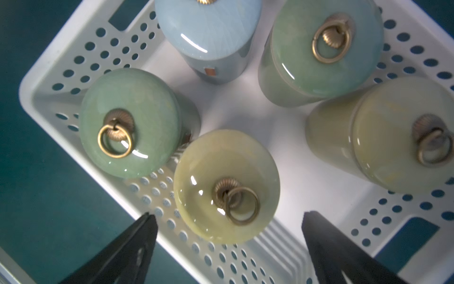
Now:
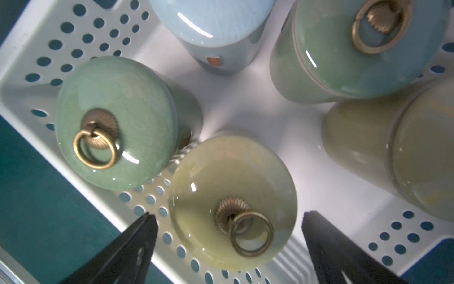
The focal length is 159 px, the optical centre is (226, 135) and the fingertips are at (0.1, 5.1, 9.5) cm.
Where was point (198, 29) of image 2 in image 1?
[197, 46]
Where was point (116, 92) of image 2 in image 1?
[133, 95]
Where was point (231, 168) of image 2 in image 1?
[225, 157]
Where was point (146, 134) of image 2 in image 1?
[156, 129]
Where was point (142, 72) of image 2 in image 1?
[153, 79]
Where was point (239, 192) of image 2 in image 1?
[232, 174]
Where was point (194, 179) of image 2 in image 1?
[193, 170]
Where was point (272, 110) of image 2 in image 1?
[261, 113]
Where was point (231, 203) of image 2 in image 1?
[225, 182]
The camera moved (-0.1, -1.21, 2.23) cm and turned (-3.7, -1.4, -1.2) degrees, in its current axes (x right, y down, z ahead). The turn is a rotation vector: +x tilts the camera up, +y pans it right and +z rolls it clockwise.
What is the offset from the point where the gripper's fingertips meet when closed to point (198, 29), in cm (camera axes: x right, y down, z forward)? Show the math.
Match in image 1: (197, 46)
Lens distortion: small
With the camera's turn undone = (197, 46) rotated by (3.7, 1.4, 1.2) degrees = (202, 32)
Disparity in x = 202 - 198 = 4 px, too small to triangulate
Estimated depth ≈ 9.0 cm
Right of the camera ≈ -1.6 cm
Down from the camera ≈ -5.6 cm
From the fingertips = (right, down, depth) - fingertips = (-1.6, -5.6, 9.0) - (0.1, 5.1, 9.5) = (-1.7, -10.7, -0.5) cm
If I closed now, would that point be between the fingertips? no
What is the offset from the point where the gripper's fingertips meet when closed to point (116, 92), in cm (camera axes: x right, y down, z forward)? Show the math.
Match in image 1: (133, 95)
Lens distortion: small
With the camera's turn undone = (133, 95) rotated by (3.7, 1.4, 1.2) degrees = (137, 83)
Disparity in x = 137 - 116 = 21 px
Pixels from centre = 137 - 226 = -89 px
Depth = (focal length · move right - pixels from centre · move ahead) / disparity = (159 · (-0.1) - (-89) · 2.23) / 21 = (-15.9 - (-198.47)) / 21 = 182.57 / 21 = 8.7 cm
Right of the camera = (x - centre x) · depth / focal length = (116 - 226) · 8.7 / 159 = -6.0 cm
Down from the camera = (y - centre y) · depth / focal length = (92 - 135) · 8.7 / 159 = -2.4 cm
From the fingertips = (right, down, depth) - fingertips = (-6.0, -2.4, 8.7) - (0.1, 5.1, 9.5) = (-6.1, -7.5, -0.8) cm
If I closed now, would that point be between the fingertips? no
